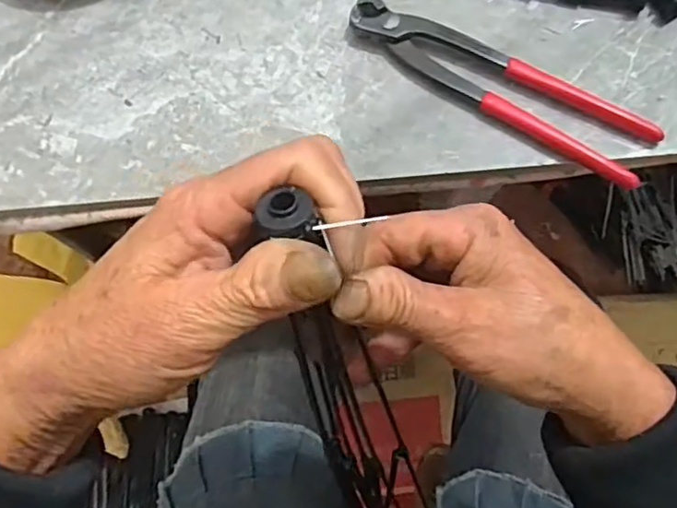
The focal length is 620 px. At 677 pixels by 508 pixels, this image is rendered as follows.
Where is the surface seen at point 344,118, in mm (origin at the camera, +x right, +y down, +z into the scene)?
(5, -84, 379)

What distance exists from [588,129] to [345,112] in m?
0.148

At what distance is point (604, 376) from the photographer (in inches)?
8.81

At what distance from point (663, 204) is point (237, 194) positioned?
106.4 centimetres

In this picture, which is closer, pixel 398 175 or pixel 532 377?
pixel 532 377

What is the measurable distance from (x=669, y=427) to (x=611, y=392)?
26mm

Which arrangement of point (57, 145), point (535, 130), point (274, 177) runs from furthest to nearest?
point (57, 145) → point (535, 130) → point (274, 177)

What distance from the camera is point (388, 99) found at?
37.9 cm

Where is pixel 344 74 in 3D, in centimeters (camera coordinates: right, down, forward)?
(0.5, -11.4, 38.8)

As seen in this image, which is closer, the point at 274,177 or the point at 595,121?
the point at 274,177

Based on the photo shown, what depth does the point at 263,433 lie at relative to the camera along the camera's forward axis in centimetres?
52.4

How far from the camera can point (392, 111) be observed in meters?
0.375

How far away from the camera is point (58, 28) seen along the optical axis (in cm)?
42.4

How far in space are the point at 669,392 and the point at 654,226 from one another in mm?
967

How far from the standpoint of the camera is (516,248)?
23.2cm

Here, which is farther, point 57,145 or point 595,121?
point 57,145

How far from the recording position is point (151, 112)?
39.5 centimetres

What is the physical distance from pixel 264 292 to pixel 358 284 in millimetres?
48

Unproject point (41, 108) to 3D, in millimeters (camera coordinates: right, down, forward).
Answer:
(-183, -91, 404)

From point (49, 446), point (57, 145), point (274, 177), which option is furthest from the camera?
point (57, 145)

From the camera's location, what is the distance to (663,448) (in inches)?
8.82

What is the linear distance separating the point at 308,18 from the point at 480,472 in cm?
36.8

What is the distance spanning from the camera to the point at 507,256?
0.230 m
